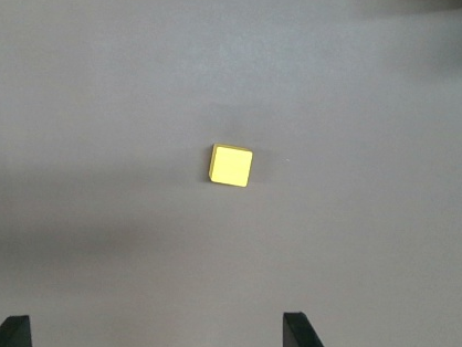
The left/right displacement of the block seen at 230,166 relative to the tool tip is 7.6 cm right.
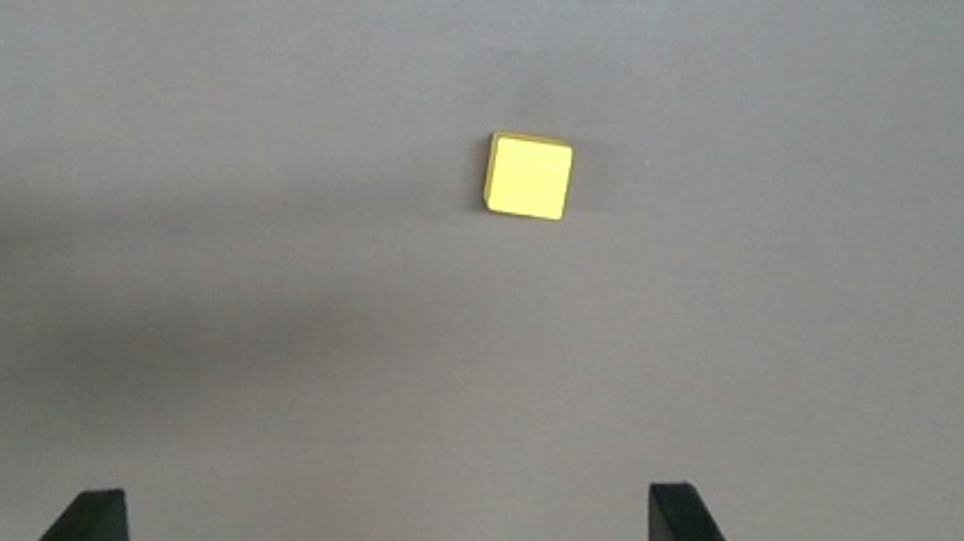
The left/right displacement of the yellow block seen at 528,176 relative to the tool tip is 6.8 cm right.
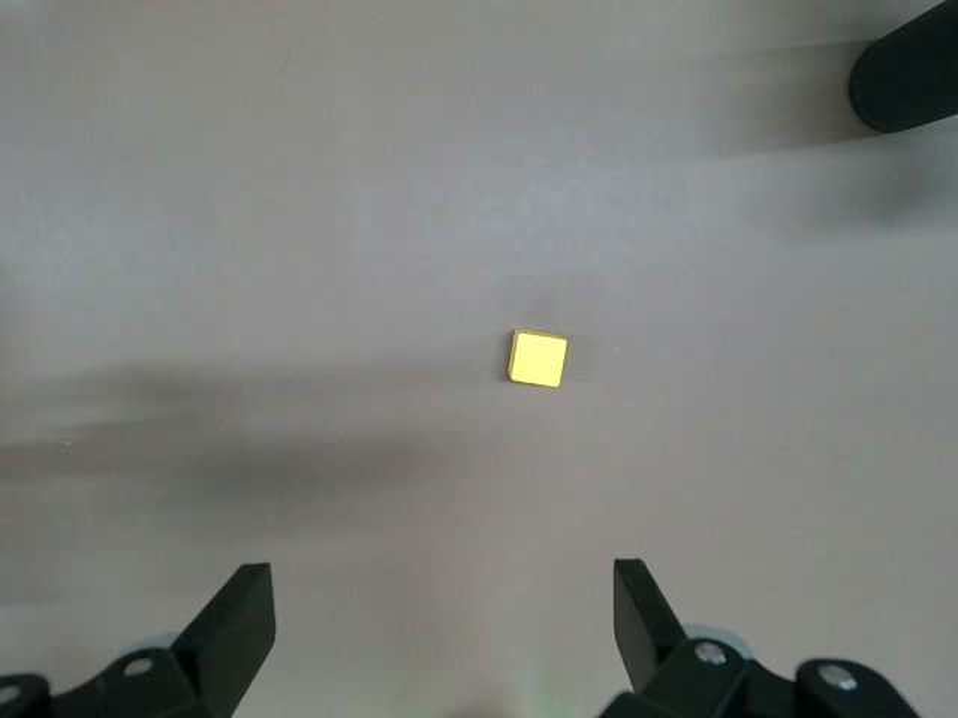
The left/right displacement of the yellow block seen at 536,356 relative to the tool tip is 7.0 cm right.
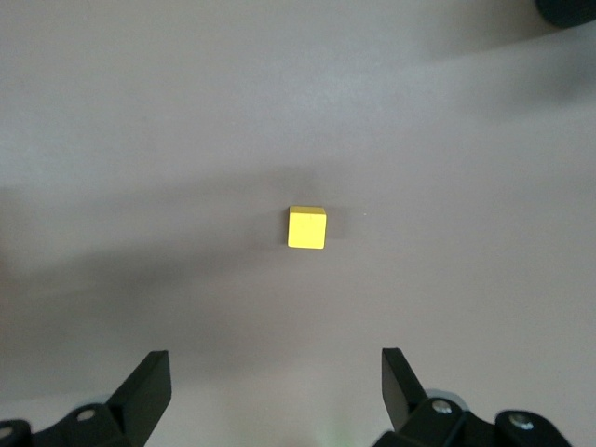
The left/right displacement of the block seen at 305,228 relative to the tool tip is 2.2 cm right.
